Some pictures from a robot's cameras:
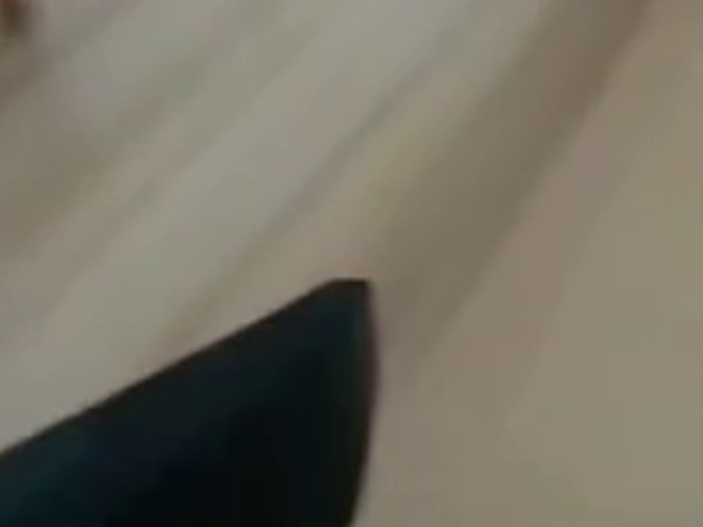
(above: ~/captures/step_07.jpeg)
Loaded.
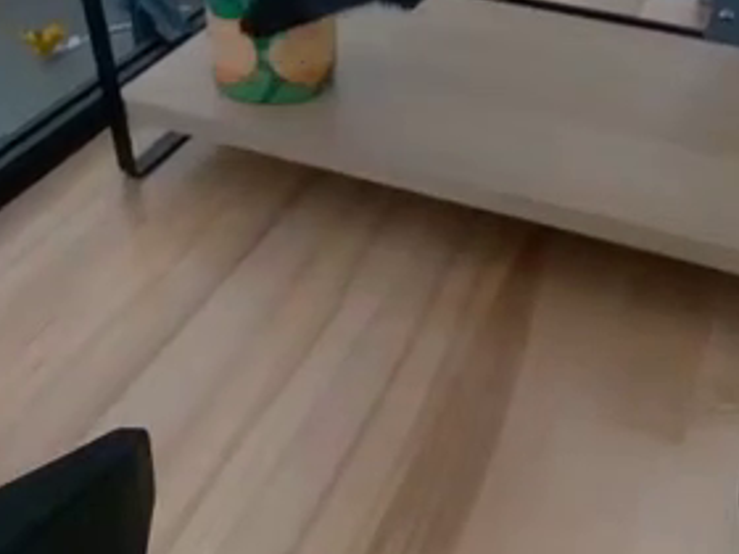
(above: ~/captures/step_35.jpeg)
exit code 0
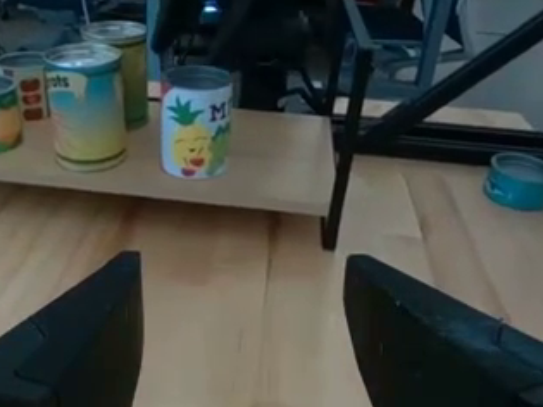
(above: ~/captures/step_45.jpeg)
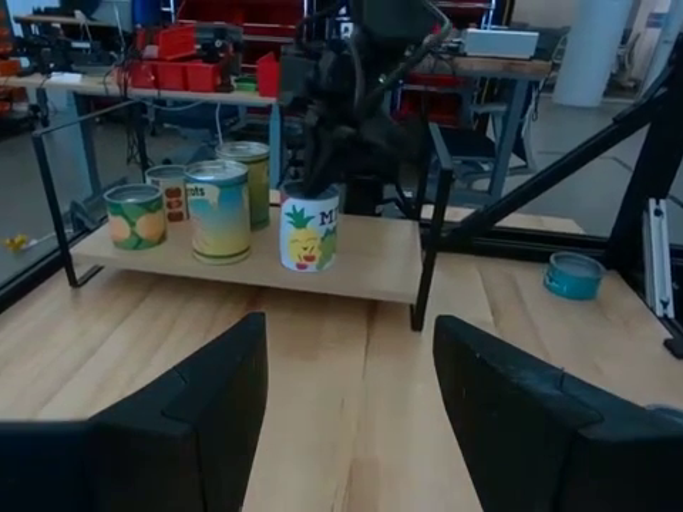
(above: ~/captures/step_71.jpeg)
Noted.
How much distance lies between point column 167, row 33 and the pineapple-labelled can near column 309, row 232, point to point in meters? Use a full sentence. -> Going straight from point column 167, row 33 to the pineapple-labelled can near column 309, row 232 covers 2.114 m.
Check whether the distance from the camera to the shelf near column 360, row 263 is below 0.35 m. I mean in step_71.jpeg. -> No.
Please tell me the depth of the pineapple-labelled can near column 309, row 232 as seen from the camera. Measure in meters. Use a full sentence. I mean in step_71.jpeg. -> The pineapple-labelled can near column 309, row 232 sits 0.479 m from the camera.
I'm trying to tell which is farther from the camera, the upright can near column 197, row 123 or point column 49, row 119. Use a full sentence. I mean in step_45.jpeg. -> Of the pair the upright can near column 197, row 123 and point column 49, row 119, the one farther out is point column 49, row 119.
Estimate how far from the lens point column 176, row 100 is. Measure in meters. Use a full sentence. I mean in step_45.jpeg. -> From where the picture was taken, point column 176, row 100 is about 0.457 m away.
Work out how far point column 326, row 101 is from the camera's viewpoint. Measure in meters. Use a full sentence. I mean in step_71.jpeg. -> The z-distance from the camera to point column 326, row 101 is 0.441 m.
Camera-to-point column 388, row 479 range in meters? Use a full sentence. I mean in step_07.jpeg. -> The z-distance from the camera to point column 388, row 479 is 0.229 m.
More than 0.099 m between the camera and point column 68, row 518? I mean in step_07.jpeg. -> No.
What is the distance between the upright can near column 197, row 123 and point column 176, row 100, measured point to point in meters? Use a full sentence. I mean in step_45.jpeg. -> Between the upright can near column 197, row 123 and point column 176, row 100, the distance is 0.026 m.
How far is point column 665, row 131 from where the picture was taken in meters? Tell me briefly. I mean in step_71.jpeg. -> Point column 665, row 131 sits 0.569 m from the camera.
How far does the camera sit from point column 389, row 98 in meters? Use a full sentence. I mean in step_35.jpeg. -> The camera sees point column 389, row 98 at a depth of 0.431 m.
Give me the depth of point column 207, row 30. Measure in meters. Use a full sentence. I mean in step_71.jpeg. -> Point column 207, row 30 has a depth from the camera of 2.273 m.
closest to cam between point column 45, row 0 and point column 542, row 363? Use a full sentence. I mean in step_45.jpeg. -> Of point column 45, row 0 and point column 542, row 363, the shallower in depth is point column 542, row 363.
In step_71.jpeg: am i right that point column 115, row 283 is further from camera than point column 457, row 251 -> No.
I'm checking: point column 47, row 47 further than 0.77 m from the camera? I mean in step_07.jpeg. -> No.
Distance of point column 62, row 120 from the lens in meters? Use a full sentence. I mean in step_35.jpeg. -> The distance from the camera to point column 62, row 120 is 0.472 m.
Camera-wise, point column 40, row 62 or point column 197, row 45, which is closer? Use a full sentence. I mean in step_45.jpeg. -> Checking point column 40, row 62 against point column 197, row 45, the one with less depth is point column 197, row 45.
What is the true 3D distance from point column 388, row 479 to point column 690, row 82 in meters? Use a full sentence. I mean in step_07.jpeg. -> A straight line from point column 388, row 479 to point column 690, row 82 would be 0.145 m long.
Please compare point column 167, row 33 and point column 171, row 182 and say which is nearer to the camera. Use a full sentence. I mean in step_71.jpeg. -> In the depth comparison of point column 167, row 33 and point column 171, row 182, the closer one is point column 171, row 182.
